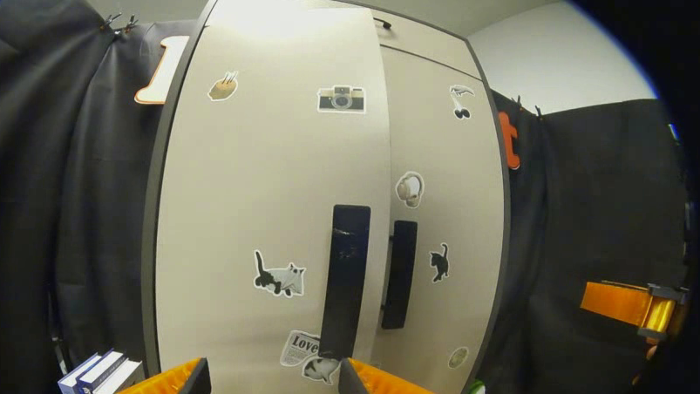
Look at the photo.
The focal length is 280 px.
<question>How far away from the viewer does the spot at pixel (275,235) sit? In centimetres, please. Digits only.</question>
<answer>12.9</answer>
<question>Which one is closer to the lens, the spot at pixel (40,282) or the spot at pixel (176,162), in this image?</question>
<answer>spot at pixel (176,162)</answer>
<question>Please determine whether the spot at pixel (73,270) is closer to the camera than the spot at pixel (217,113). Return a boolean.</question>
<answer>False</answer>
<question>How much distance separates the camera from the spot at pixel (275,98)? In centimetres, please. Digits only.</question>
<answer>14.2</answer>
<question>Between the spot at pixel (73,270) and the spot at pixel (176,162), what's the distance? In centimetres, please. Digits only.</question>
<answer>27.6</answer>
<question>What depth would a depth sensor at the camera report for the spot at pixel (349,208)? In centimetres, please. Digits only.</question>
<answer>13.9</answer>
